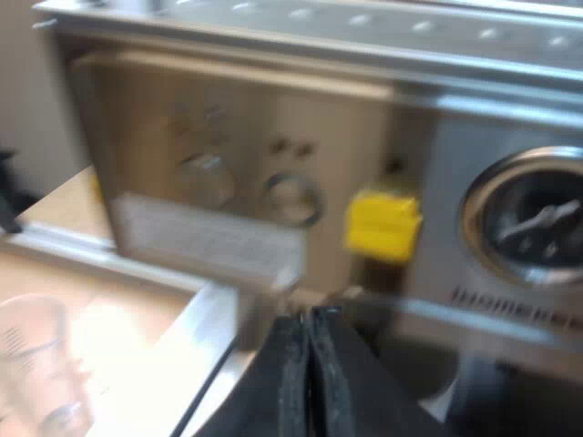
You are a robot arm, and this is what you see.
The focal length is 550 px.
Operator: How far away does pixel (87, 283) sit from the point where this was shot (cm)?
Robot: 55.3 centimeters from the camera.
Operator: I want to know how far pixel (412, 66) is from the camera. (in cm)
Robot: The camera is 14.5 centimeters from pixel (412, 66).
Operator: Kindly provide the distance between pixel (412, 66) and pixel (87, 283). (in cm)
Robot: approx 48.2 centimeters
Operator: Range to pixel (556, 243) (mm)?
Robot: It's about 163 millimeters away.
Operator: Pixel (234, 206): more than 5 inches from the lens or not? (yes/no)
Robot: Yes
